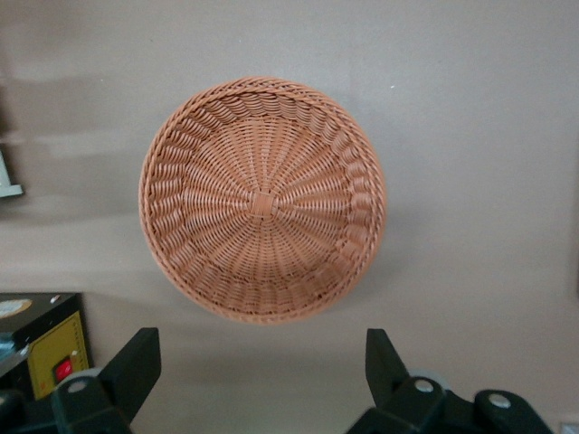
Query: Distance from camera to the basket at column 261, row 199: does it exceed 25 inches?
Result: No
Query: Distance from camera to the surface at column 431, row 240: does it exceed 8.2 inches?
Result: Yes
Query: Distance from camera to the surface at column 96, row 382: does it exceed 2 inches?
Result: Yes
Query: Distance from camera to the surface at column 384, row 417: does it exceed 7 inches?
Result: No
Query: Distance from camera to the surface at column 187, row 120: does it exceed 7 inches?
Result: Yes
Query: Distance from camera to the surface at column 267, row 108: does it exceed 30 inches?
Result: No
